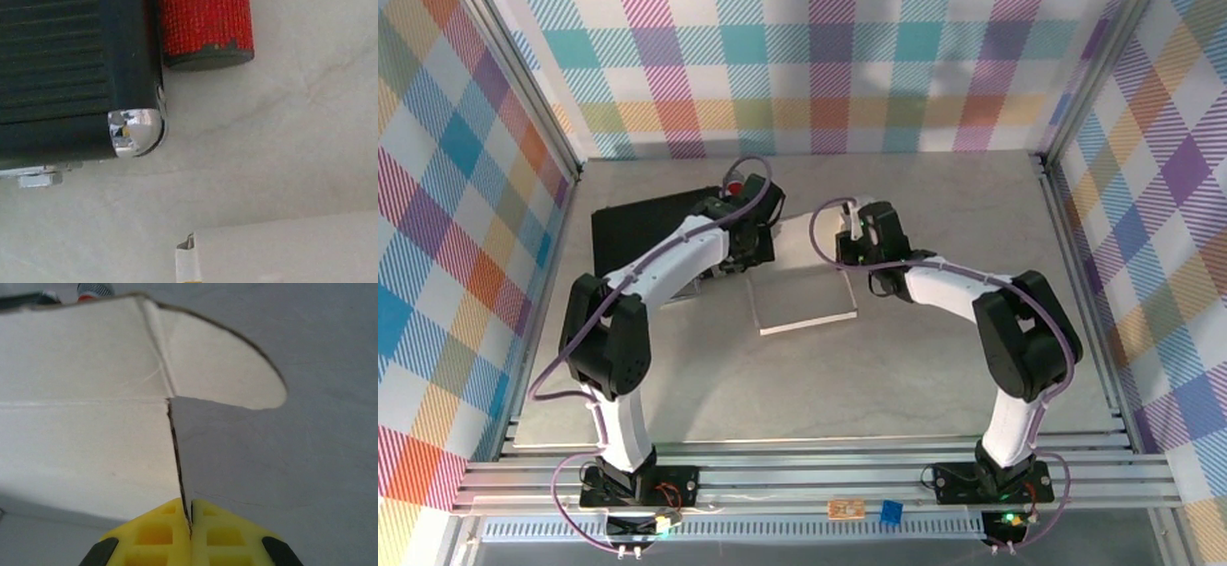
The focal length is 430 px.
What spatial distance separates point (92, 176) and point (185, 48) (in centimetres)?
7.7

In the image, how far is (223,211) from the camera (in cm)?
20.1

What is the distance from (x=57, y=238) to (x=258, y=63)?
126 mm

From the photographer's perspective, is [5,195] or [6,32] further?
[5,195]

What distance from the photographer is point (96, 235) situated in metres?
0.203

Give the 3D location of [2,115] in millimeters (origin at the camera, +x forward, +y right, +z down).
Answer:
(138, -59, -8)

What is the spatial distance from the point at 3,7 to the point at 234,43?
0.268 feet

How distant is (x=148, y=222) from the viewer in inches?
7.97

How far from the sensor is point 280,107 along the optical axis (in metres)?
0.201

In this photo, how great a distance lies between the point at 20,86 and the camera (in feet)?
0.453

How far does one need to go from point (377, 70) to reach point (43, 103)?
150 mm

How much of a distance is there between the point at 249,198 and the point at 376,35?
9.8 cm

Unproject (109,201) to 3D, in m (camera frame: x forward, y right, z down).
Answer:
(0.203, -0.037, 0.028)

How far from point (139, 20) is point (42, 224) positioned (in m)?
0.113

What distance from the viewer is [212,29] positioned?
0.541 ft

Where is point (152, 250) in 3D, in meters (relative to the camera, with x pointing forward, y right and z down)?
(0.202, -0.017, 0.051)

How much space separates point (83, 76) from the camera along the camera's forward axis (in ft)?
0.449

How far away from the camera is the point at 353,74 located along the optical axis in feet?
0.655

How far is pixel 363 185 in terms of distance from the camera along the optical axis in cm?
19.9

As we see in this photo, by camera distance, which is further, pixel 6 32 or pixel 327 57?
pixel 327 57

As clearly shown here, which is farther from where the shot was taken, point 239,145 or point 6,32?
point 239,145
